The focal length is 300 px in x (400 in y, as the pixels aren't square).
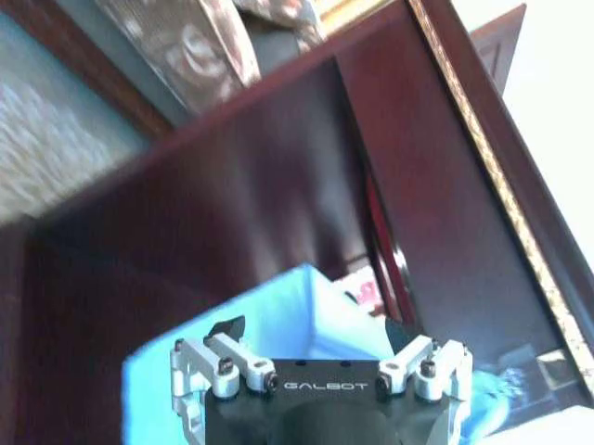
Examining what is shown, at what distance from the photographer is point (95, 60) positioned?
0.720 meters

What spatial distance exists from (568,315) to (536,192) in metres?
0.110

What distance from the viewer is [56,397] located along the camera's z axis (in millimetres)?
461

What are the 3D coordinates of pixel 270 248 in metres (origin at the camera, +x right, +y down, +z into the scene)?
(-0.092, 0.052, 0.895)

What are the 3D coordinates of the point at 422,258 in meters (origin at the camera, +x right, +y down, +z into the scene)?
(0.153, 0.031, 0.382)

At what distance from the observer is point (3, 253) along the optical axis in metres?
0.541

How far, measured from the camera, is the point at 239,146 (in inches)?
21.77

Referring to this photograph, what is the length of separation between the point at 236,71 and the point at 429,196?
601 mm

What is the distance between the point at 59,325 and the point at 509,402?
64.6cm

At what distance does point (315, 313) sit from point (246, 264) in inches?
24.22

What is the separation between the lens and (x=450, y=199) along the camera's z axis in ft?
1.299

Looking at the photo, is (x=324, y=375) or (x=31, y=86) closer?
(x=324, y=375)

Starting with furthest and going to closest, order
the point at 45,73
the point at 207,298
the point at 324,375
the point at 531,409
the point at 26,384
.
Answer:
the point at 207,298 > the point at 45,73 > the point at 26,384 > the point at 531,409 > the point at 324,375

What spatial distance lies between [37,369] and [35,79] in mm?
532

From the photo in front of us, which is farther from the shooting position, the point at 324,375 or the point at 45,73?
the point at 45,73

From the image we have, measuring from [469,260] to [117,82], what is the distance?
33.50 inches

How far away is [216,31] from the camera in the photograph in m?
0.721

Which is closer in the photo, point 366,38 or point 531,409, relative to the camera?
point 531,409

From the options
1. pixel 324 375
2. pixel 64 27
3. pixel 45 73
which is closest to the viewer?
pixel 324 375

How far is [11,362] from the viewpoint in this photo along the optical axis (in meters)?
0.475

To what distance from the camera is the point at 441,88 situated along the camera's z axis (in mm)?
438

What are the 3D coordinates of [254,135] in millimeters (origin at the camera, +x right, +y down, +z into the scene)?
(-85, -121, 546)

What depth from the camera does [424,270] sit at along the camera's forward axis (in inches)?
14.88
